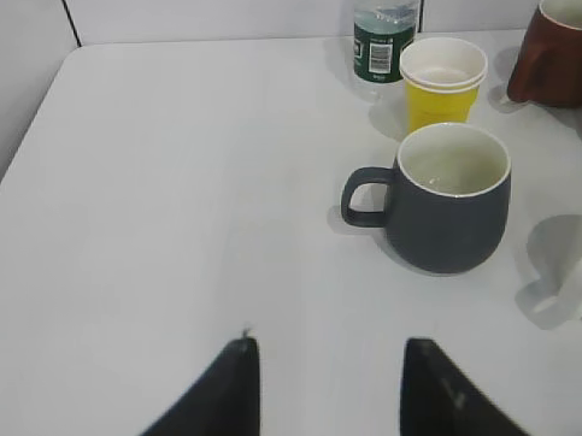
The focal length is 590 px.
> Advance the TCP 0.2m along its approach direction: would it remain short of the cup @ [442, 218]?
yes
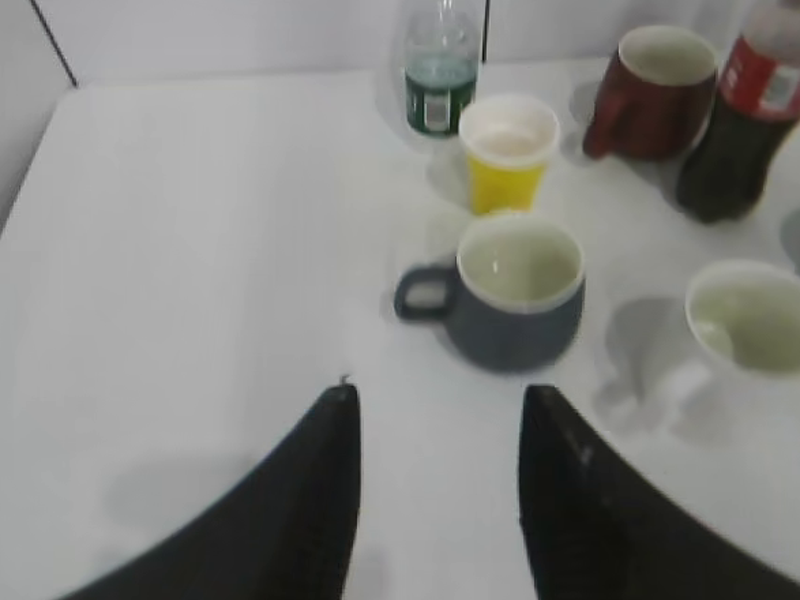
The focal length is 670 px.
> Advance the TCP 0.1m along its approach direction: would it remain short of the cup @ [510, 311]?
yes
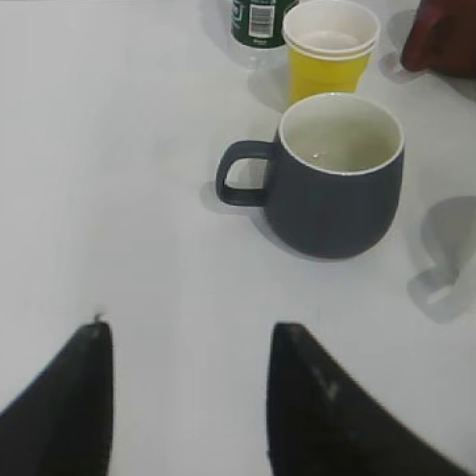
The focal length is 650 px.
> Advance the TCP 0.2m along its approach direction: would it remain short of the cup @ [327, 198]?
yes
